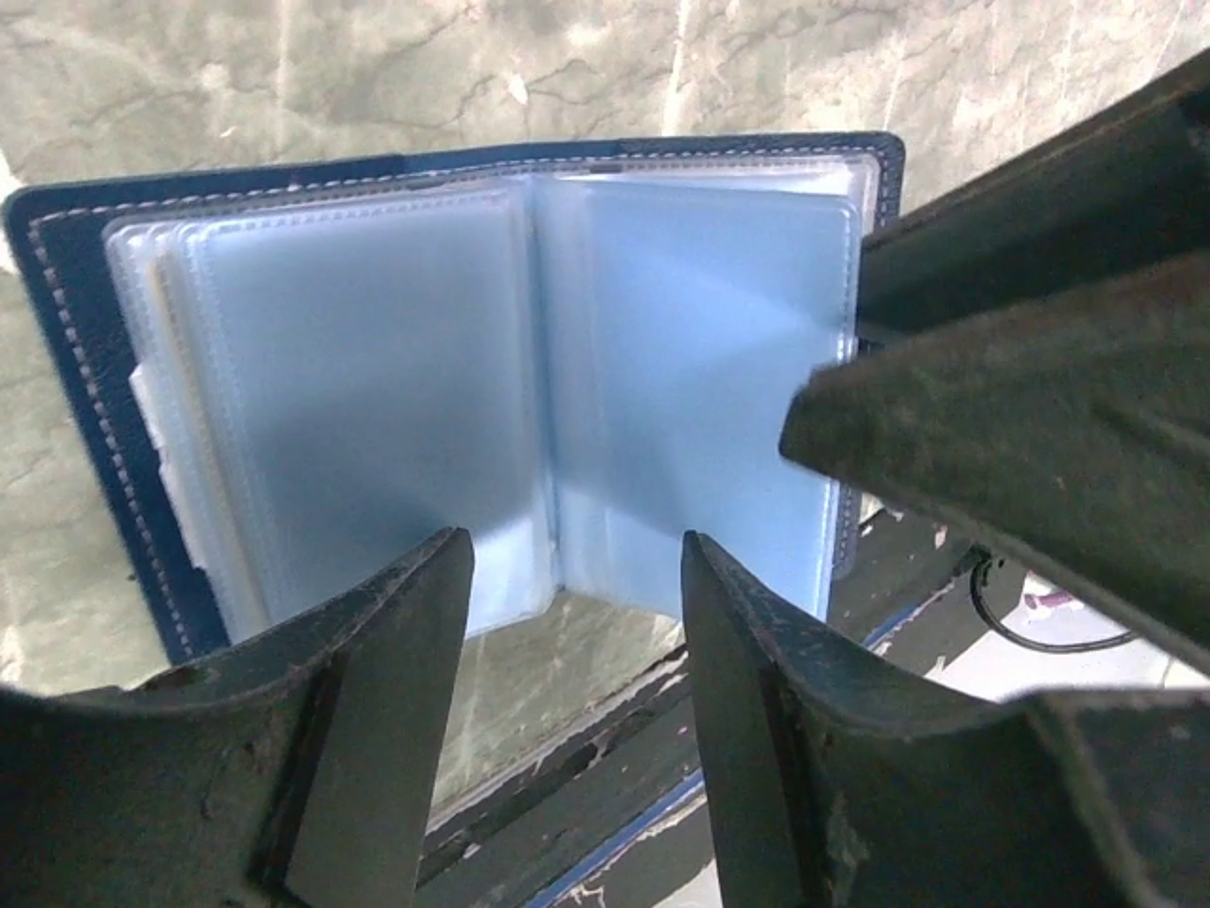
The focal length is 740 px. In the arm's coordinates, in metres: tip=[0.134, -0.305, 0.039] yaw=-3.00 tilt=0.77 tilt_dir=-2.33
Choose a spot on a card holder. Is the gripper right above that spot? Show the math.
Card holder: at (360, 360)
Spot straight below the gripper: (571, 525)
Offset right in the picture ≈ -0.038 m
Offset up in the picture ≈ 0.043 m
Picture right, in the arm's axes = (cos(yaw), sin(yaw)) = (cos(-3.00), sin(-3.00)) = (-0.990, -0.141)
Picture up, in the arm's axes = (-sin(yaw), cos(yaw)) = (0.141, -0.990)
Move = offset right * picture right + offset up * picture up = -0.038 * (-0.990, -0.141) + 0.043 * (0.141, -0.990) = (0.044, -0.037) m
Target = tip + move = (0.134, -0.305) + (0.044, -0.037) = (0.178, -0.342) m
Distance to move = sqrt(0.044^2 + (-0.037)^2) = 0.057 m
Lined up (within 0.02 m)? 0.057 >= 0.02, so no
